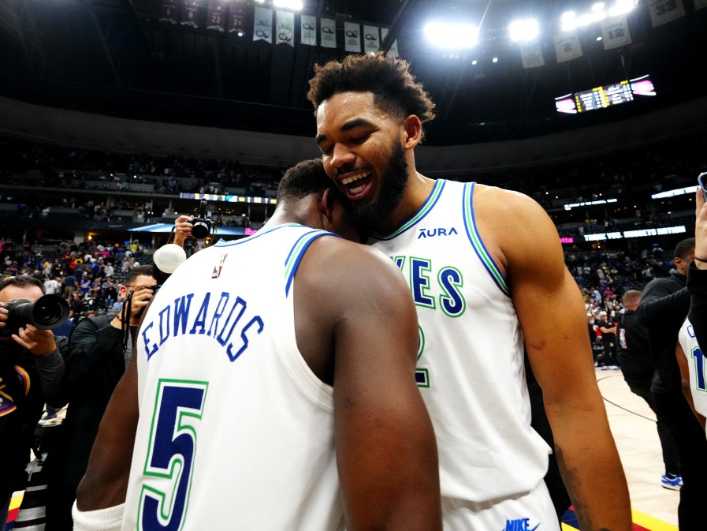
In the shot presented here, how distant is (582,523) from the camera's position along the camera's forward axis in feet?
3.78

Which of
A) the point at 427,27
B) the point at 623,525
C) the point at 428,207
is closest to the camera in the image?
the point at 623,525

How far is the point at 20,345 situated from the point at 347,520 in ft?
8.78

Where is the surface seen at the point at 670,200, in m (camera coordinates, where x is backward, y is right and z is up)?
(-26.46, 20.35, 4.21)

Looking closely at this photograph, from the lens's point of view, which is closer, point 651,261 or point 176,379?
point 176,379

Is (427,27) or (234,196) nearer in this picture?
(427,27)

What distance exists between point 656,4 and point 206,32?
18610mm

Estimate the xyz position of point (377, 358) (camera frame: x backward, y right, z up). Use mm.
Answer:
(-787, 46, -184)

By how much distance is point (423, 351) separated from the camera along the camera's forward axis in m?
1.24

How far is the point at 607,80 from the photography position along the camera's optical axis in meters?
24.2

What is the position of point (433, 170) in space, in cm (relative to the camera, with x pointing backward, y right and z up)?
(-2897, 572, 683)

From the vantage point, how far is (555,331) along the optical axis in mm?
1246

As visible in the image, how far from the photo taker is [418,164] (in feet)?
100

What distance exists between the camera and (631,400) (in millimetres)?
7777

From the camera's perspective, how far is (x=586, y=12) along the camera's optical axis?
17.7 metres

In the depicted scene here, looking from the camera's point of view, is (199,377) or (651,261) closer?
(199,377)

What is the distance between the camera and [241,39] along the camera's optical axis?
1943cm

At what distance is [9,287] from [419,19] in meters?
18.3

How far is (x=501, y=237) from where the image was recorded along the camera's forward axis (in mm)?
1324

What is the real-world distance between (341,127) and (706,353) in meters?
2.02

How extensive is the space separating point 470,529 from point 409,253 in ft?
2.69

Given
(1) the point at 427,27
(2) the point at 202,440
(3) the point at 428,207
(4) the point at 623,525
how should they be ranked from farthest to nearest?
(1) the point at 427,27
(3) the point at 428,207
(4) the point at 623,525
(2) the point at 202,440

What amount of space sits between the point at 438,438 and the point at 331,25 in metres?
18.8
